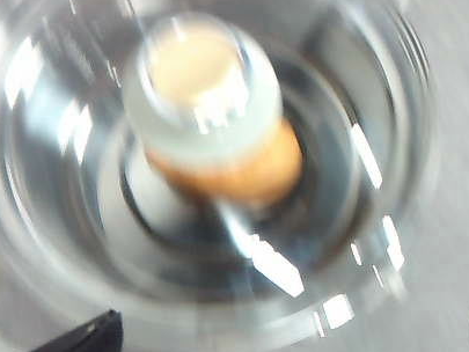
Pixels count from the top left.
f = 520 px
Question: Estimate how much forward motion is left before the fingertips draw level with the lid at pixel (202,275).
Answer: Looks like 20.4cm.

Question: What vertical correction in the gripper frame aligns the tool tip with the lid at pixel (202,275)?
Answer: Move the gripper 8.8cm down.

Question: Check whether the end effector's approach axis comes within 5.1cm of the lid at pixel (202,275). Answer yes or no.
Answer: no

